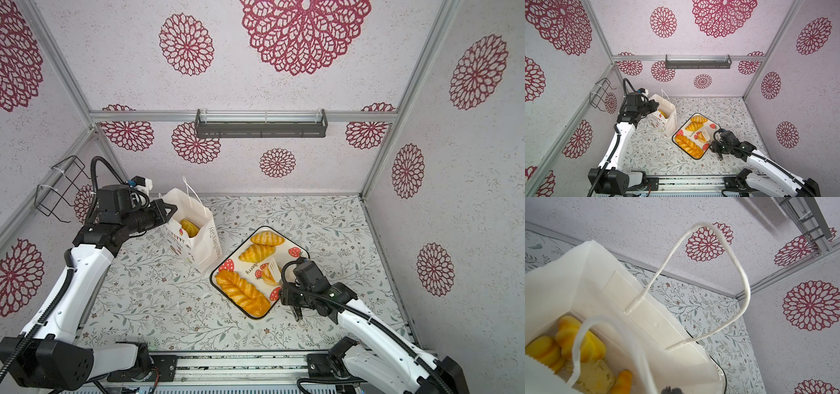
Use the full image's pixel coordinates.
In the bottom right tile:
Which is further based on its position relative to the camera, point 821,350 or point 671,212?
point 821,350

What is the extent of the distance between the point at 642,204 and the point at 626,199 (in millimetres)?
42

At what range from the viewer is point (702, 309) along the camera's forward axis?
68.0 centimetres

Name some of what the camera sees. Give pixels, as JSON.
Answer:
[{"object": "blurred cord handle", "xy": [640, 360]}]

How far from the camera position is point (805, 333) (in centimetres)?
72.1

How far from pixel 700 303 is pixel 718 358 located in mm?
226

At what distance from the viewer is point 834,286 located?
0.687m

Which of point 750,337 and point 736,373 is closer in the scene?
point 736,373

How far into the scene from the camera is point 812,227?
0.550m

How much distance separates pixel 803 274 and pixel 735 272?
31.1 centimetres

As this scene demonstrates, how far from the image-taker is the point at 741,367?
67.7cm

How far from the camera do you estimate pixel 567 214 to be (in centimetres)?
40.0

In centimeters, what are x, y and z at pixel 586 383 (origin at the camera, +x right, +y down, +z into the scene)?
(-17.9, 15.5, 26.8)

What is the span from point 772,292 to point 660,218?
2.274 ft

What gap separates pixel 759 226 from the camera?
56.8 centimetres

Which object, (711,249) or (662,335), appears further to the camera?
(711,249)

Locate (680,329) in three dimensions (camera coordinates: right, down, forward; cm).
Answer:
(-0.4, 4.0, 18.9)

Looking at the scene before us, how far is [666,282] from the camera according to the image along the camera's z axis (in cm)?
60.4
